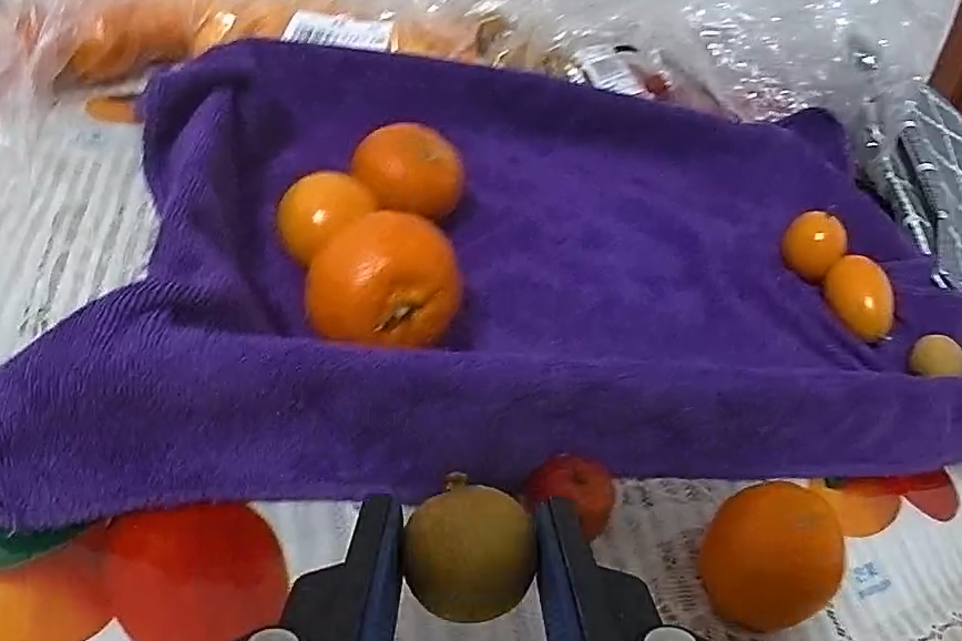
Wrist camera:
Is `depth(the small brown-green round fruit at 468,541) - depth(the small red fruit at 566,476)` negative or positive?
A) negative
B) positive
A) negative
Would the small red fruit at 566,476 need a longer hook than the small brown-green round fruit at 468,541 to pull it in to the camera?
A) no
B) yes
B) yes
